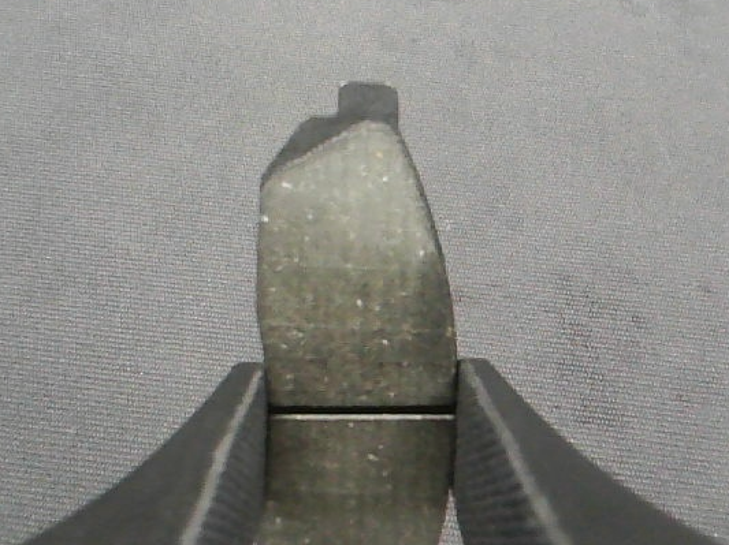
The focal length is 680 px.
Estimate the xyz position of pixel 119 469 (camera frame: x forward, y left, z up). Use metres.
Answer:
(0.289, 0.103, -0.082)

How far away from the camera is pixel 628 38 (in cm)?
40.0

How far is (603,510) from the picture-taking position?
0.074 m

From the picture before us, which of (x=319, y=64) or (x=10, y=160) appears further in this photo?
(x=319, y=64)

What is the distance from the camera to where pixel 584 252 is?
336 millimetres

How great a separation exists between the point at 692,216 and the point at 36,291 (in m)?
0.324

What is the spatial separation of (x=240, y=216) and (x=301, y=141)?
0.228 m

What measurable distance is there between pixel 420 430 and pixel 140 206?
0.259 metres

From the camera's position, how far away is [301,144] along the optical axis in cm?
11.8

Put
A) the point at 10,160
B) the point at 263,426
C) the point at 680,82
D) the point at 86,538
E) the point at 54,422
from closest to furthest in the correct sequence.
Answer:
the point at 86,538, the point at 263,426, the point at 54,422, the point at 10,160, the point at 680,82

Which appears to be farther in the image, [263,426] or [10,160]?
[10,160]

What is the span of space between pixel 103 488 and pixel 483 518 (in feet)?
0.757

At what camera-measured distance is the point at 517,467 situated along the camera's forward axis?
8.4cm

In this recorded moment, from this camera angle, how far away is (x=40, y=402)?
30.0cm

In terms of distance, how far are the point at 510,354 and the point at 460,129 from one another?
0.426 ft

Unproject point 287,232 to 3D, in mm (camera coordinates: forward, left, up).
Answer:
(115, 13, 7)

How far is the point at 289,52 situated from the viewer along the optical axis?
0.391 m

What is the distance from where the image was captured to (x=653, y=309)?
0.323 m

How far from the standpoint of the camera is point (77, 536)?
6.8 centimetres

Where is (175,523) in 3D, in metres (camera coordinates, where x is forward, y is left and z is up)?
(0.070, 0.019, -0.026)

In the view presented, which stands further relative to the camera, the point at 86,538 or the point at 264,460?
the point at 264,460

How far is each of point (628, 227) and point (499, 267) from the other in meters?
0.070

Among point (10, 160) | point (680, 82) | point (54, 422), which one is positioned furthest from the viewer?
point (680, 82)
